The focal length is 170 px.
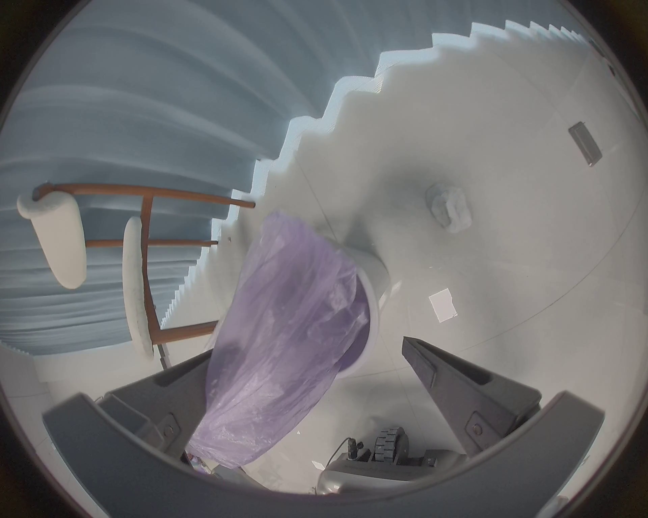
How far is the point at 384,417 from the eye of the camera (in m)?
0.41

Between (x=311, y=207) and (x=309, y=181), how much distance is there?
92 millimetres

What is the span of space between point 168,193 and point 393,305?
0.71 metres

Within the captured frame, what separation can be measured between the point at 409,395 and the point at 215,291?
0.98 m

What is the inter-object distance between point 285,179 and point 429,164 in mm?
466

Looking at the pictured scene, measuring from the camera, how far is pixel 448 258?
13.66 inches

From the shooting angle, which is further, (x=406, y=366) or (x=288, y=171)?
(x=288, y=171)

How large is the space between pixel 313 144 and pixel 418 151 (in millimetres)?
339

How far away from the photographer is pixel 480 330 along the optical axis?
0.30 m

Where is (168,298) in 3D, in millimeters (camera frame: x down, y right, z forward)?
(354, -1412, 1257)

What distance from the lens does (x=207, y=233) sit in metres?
0.78

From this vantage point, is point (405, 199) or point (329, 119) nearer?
point (405, 199)

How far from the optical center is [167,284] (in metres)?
0.98

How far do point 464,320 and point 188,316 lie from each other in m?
1.65

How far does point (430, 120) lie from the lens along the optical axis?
34.0 cm

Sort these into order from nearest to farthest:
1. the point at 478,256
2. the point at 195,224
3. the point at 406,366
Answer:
the point at 478,256 → the point at 406,366 → the point at 195,224

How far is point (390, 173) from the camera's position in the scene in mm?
407

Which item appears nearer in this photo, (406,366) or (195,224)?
(406,366)

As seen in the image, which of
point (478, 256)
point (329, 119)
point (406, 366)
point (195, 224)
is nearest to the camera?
point (478, 256)

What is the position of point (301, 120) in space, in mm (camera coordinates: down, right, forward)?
(-523, -83, 550)

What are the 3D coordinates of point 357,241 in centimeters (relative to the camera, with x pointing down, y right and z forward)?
(-4.8, 9.0, 46.3)

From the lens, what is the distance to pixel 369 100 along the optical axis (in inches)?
16.47

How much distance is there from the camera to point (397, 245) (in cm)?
40.8
